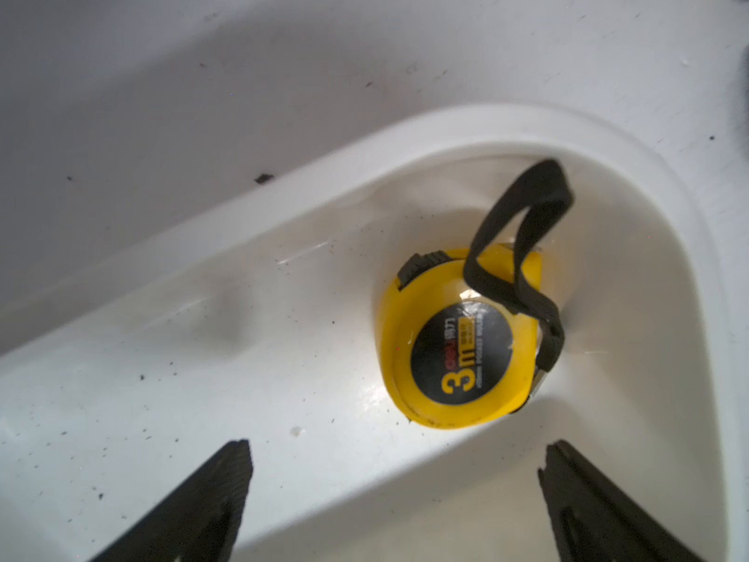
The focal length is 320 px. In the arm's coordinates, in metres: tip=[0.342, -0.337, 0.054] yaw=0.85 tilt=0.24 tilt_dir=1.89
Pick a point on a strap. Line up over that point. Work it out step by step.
Strap: at (526, 208)
Spot straight below the gripper: (387, 378)
Offset right in the image ≈ 0.022 m
Offset up in the image ≈ 0.069 m
Image right, in the arm's axes = (cos(yaw), sin(yaw)) = (cos(0.85), sin(0.85)) = (0.660, 0.751)
Image up, in the arm's axes = (-sin(yaw), cos(yaw)) = (-0.751, 0.660)
Move = offset right · image right + offset up · image up = 0.022 · (0.660, 0.751) + 0.069 · (-0.751, 0.660) = (-0.037, 0.062) m
Target = tip + move = (0.342, -0.337) + (-0.037, 0.062) = (0.305, -0.275) m
Length of the move = √((-0.037)² + 0.062²) = 0.072 m
Lined up to begin with (within 0.02 m)? 0.072 ≥ 0.02, so no
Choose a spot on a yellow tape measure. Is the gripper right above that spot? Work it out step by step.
Yellow tape measure: at (460, 341)
Spot straight below the gripper: (387, 378)
Offset right in the image ≈ 0.022 m
Offset up in the image ≈ 0.028 m
Image right, in the arm's axes = (cos(yaw), sin(yaw)) = (cos(0.85), sin(0.85)) = (0.660, 0.751)
Image up, in the arm's axes = (-sin(yaw), cos(yaw)) = (-0.751, 0.660)
Move = offset right · image right + offset up · image up = 0.022 · (0.660, 0.751) + 0.028 · (-0.751, 0.660) = (-0.007, 0.035) m
Target = tip + move = (0.342, -0.337) + (-0.007, 0.035) = (0.335, -0.302) m
Length of the move = √((-0.007)² + 0.035²) = 0.036 m
Lined up (within 0.02 m)? 0.036 ≥ 0.02, so no
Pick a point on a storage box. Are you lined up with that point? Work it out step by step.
Storage box: at (660, 203)
Spot straight below the gripper: (387, 378)
Offset right in the image ≈ 0.042 m
Offset up in the image ≈ 0.070 m
Image right, in the arm's axes = (cos(yaw), sin(yaw)) = (cos(0.85), sin(0.85)) = (0.660, 0.751)
Image up, in the arm's axes = (-sin(yaw), cos(yaw)) = (-0.751, 0.660)
Move = offset right · image right + offset up · image up = 0.042 · (0.660, 0.751) + 0.070 · (-0.751, 0.660) = (-0.025, 0.078) m
Target = tip + move = (0.342, -0.337) + (-0.025, 0.078) = (0.317, -0.259) m
Length of the move = √((-0.025)² + 0.078²) = 0.082 m
Lined up (within 0.02 m)? 0.082 ≥ 0.02, so no
